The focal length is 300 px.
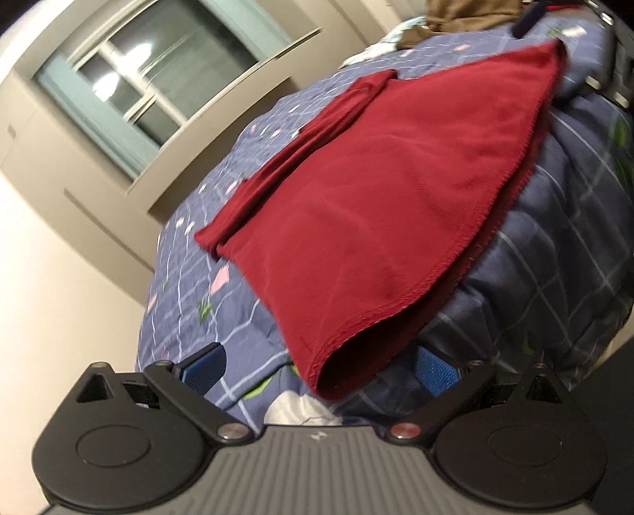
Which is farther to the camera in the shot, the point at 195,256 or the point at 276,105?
the point at 276,105

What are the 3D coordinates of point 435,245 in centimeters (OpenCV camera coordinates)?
(6.5, -1.5, 15.5)

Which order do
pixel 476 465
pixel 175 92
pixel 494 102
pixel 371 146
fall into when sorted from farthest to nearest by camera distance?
pixel 175 92 > pixel 371 146 > pixel 494 102 > pixel 476 465

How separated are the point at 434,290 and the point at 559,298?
12.4 cm

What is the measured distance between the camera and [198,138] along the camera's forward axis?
165.9 centimetres

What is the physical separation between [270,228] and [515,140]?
0.832 feet

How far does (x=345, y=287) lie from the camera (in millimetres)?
179

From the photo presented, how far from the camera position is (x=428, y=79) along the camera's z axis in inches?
12.37

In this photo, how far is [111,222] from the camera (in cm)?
156.3

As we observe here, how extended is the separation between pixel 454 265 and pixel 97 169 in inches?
81.62

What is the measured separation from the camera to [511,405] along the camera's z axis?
0.06 metres

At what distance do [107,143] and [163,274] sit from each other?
195.6cm

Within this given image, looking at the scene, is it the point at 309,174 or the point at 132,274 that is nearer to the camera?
the point at 309,174

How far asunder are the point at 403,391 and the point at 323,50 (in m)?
2.35

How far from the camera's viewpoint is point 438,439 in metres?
0.05

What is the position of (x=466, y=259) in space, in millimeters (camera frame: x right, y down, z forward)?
(80, -8, 147)

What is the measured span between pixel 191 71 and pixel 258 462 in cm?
295.0

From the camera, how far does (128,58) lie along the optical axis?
1.64 meters

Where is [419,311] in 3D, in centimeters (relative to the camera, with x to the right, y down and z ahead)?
(5.2, 2.0, 14.7)

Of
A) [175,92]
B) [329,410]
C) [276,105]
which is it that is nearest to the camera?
[329,410]

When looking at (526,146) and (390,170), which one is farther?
(390,170)

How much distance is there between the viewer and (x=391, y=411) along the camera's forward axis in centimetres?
14.1

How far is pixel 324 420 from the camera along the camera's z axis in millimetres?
141
